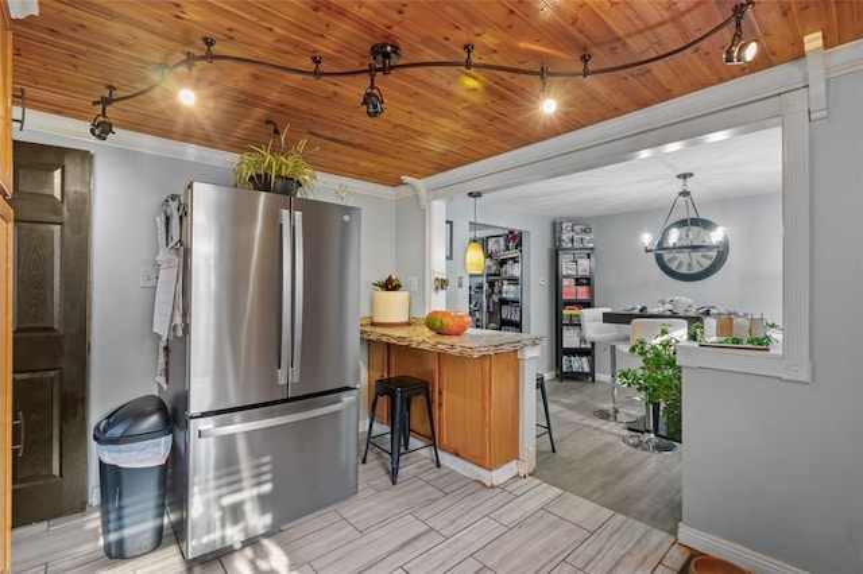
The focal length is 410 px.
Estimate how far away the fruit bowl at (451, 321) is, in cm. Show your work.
Edges: (424, 322), (471, 322)
Actual size ~ 34.4 cm
Apparent size = 471 - 424 = 47 px
Distance = focal length * actual size / apparent size = 410 * 34.4 / 47 = 300.1 cm
